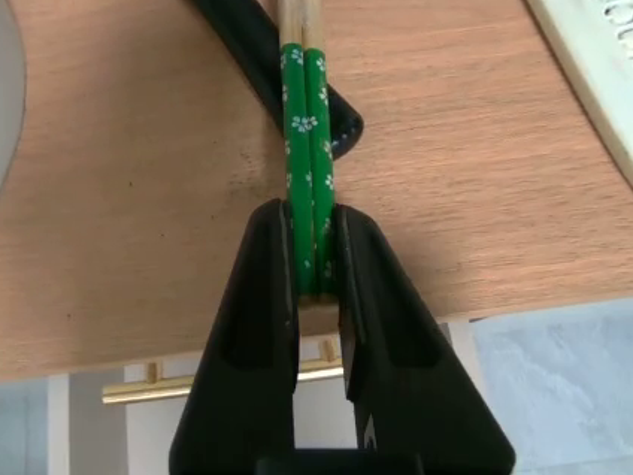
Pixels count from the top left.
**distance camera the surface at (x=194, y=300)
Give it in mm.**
163

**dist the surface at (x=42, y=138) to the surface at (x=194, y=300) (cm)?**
8.3

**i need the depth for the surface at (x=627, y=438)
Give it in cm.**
91.1

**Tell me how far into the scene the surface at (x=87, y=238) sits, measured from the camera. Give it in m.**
0.166

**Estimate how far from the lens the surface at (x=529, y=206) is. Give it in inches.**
7.0

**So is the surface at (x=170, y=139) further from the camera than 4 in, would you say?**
yes

